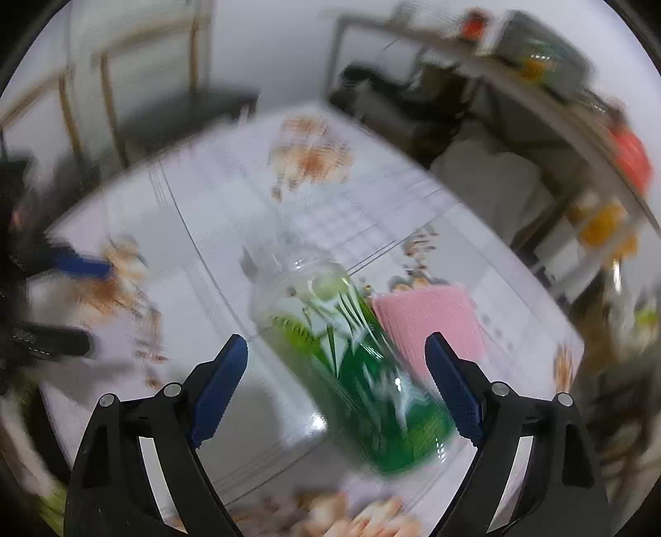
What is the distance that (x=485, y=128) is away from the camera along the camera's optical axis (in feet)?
2.829

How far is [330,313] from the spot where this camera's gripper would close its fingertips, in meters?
0.016

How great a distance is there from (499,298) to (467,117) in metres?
1.086

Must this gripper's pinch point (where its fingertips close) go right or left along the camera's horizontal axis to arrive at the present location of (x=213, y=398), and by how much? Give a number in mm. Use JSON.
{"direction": "left", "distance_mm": 44}

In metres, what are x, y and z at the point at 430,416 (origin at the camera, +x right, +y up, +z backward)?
(0.047, -0.073, -0.108)

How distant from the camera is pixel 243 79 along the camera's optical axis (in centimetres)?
81.9

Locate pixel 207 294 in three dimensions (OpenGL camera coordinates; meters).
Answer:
(-0.106, -0.018, -0.186)

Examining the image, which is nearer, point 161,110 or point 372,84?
point 161,110

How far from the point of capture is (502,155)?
0.809 meters

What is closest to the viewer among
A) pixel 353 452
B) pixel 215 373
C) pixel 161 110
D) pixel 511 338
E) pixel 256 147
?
pixel 215 373

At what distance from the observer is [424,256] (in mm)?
259

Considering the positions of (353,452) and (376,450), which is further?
(353,452)

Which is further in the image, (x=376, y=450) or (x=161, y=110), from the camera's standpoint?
(x=161, y=110)

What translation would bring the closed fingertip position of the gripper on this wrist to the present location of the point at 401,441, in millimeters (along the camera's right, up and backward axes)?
(30, -48, 26)

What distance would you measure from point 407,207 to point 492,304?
15.3cm

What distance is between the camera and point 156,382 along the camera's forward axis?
138 mm

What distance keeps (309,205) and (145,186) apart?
21.0 centimetres

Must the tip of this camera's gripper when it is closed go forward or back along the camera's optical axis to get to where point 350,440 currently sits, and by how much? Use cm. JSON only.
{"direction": "forward", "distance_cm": 2.1}

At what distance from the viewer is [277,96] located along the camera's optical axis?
95.3cm

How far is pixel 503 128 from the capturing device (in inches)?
41.93

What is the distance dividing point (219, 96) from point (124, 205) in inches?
20.81

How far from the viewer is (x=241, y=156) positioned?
0.290m

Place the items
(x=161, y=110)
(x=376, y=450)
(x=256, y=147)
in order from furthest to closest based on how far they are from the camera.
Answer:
(x=161, y=110)
(x=256, y=147)
(x=376, y=450)

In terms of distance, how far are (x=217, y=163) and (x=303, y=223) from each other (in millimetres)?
150

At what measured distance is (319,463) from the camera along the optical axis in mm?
137

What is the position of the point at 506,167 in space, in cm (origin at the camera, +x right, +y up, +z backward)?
(70.5, 43.6, -82.8)

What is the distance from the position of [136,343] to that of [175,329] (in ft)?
0.129
